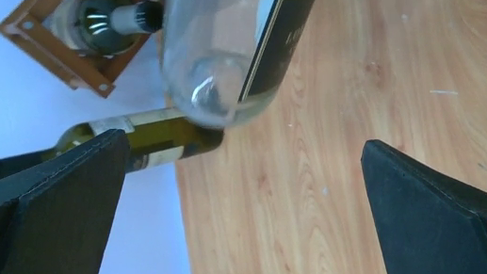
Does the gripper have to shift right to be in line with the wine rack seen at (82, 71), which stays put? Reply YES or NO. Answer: NO
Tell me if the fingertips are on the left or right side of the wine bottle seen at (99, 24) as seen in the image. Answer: right
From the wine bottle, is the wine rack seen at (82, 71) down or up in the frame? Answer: down
